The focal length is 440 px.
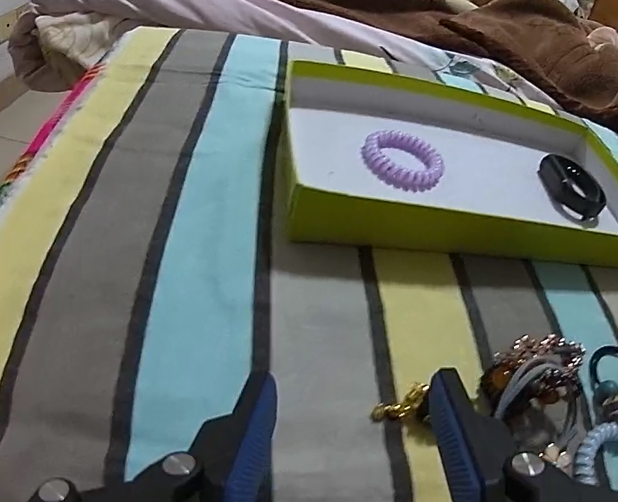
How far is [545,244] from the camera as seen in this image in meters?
0.227

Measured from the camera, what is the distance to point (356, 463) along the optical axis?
14.5 centimetres

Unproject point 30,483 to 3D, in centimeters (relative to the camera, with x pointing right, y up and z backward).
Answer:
(-10.1, -7.9, -11.4)

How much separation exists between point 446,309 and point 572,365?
0.243 feet

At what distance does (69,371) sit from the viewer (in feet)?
0.482

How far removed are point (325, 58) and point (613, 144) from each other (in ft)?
1.138

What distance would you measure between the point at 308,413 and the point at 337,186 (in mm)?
136

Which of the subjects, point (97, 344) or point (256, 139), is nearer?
point (97, 344)

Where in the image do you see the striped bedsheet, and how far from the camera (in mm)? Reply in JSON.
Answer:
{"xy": [187, 278], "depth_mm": 189}

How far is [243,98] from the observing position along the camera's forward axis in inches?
11.92

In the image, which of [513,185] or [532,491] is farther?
[513,185]

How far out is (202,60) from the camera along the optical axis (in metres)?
0.333

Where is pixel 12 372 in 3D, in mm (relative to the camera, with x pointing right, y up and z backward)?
(-120, -46, -140)

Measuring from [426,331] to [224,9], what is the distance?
53.7cm

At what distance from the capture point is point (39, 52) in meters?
0.536

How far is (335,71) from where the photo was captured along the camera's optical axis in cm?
30.0

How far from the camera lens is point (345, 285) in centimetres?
20.4

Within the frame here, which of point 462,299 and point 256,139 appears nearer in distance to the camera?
point 462,299
